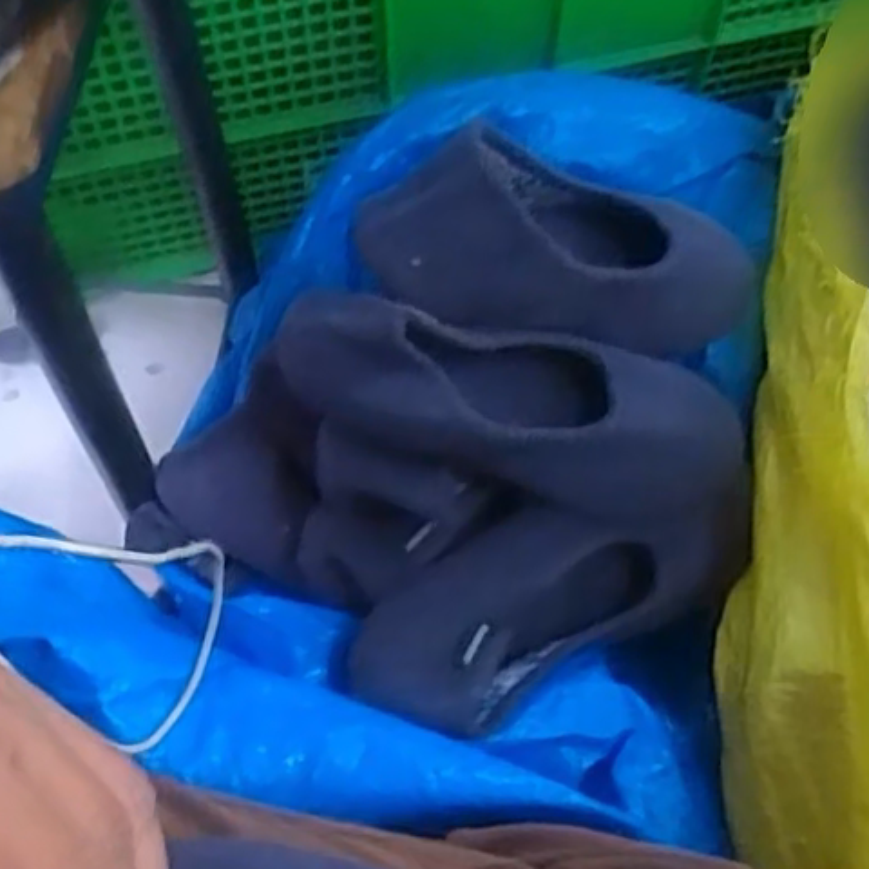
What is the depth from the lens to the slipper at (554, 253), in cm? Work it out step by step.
Edges: (384, 190), (728, 331)
Physical span across the view ≈ 19.1 cm
Span in the image = √((728 − 384)² + (331 − 190)²) = 372 px
Focal length ≈ 1080 px
Distance = focal length × physical span / span in the image = 1080 × 19.1 / 372 = 55.5 cm
